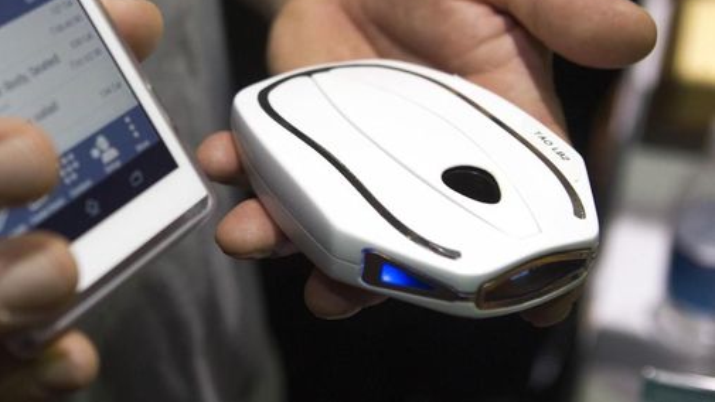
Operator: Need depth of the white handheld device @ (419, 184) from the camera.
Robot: Roughly 34.0 centimetres.
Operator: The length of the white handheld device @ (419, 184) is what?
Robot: 9.1 centimetres end to end.
